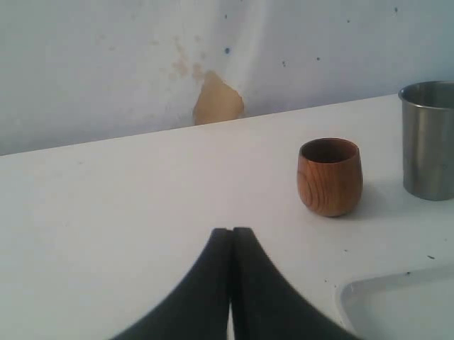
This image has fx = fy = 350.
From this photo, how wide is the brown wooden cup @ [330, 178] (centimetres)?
7.2cm.
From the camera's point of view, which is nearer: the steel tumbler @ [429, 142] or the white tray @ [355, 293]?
The white tray.
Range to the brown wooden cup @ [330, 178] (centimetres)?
37.8cm.
